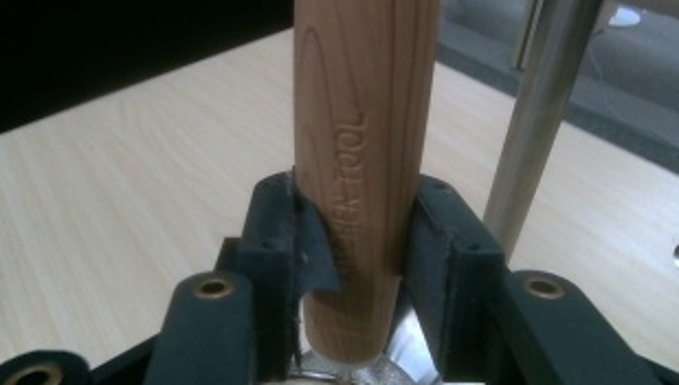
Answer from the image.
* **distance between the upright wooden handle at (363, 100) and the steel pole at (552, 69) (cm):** 12.9
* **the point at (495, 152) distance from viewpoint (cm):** 46.6
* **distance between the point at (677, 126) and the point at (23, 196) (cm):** 174.9
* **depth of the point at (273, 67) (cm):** 59.0
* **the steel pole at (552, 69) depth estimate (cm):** 17.8
